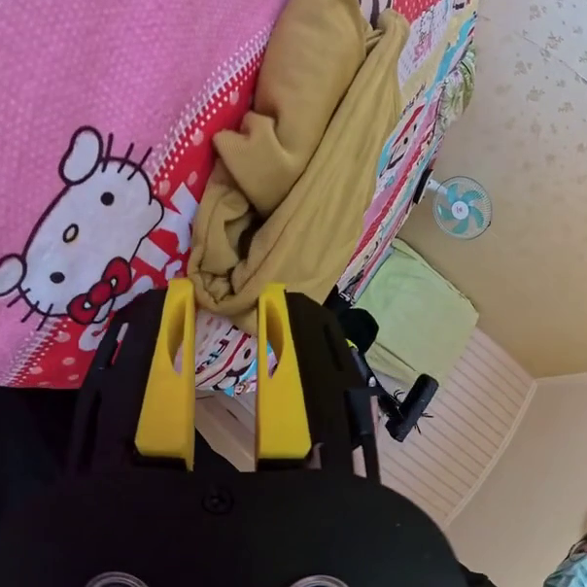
Distance between the spot at pixel (149, 182) and the spot at pixel (106, 251) please
(1) 6.7 cm
(2) 3.6 cm
Answer: 2
Estimate the camera's range to the spot at pixel (149, 182).
(1) 18.1 cm
(2) 10.1 cm
Answer: 2
Between the spot at pixel (411, 114) and the spot at pixel (22, 380), how far is it?
(1) 67.1 cm
(2) 141.2 cm
Answer: 1
